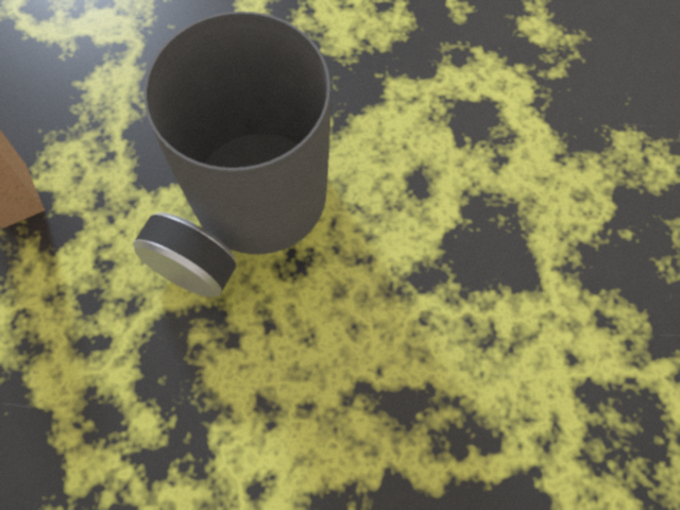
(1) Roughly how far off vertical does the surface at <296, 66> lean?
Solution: approximately 1°
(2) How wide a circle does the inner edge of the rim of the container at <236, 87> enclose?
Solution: approximately 5 inches
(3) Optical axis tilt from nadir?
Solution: approximately 22°
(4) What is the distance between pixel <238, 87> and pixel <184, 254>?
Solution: approximately 6 inches
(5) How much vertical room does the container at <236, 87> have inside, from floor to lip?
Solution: approximately 7 inches
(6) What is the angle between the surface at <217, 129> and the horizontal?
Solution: approximately 87°
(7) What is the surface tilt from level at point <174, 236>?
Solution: approximately 1°
